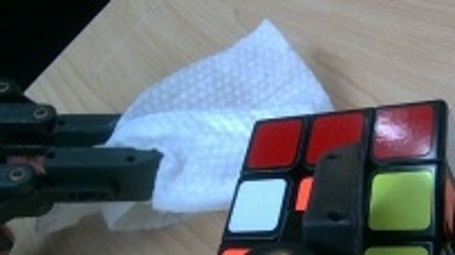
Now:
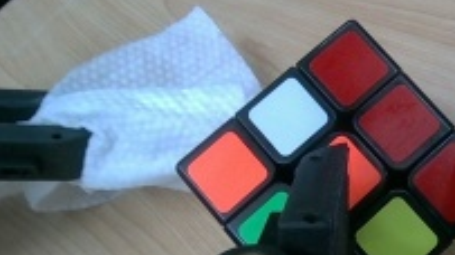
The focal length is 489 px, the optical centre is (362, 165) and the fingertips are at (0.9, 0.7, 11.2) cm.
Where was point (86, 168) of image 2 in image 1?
[156, 190]
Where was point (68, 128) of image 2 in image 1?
[141, 150]
